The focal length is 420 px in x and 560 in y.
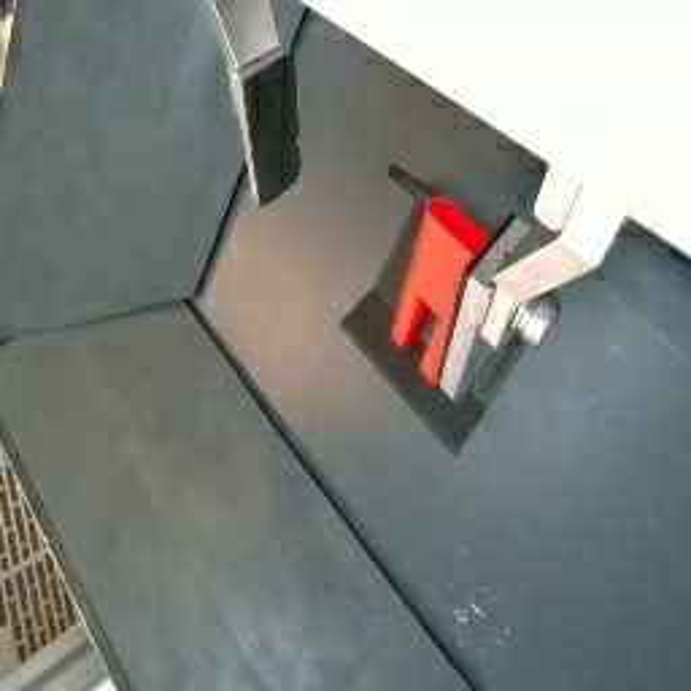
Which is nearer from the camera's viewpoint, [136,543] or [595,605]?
[595,605]

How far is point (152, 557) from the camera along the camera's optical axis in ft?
1.243

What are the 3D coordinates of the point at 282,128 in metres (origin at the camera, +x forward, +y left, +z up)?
(0.149, 0.020, 0.058)

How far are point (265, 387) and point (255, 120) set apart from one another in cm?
31.3

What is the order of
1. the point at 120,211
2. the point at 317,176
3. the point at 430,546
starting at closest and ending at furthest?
the point at 430,546 → the point at 317,176 → the point at 120,211

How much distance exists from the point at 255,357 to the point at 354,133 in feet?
0.640

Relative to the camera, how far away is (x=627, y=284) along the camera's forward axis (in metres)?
0.280

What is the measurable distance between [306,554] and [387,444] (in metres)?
0.105

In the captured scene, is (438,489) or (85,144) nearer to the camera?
(438,489)

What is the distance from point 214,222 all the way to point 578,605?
0.413m

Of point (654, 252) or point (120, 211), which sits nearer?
point (654, 252)

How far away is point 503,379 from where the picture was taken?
31.8 cm

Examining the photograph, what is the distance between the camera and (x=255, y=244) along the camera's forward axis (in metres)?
0.431

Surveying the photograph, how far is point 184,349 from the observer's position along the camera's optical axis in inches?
18.01

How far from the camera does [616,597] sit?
0.974ft

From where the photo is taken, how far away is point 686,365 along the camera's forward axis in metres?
0.268

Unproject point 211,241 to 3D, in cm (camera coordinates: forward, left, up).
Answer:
(44.9, 13.4, 8.3)

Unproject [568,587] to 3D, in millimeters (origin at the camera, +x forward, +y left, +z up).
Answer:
(312, -172, -136)

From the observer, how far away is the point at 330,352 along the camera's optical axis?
1.303 ft

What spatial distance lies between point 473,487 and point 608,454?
0.097 meters

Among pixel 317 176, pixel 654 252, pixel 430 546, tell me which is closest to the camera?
pixel 654 252

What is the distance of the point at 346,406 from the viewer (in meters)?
0.393

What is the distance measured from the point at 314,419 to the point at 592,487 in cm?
23.5
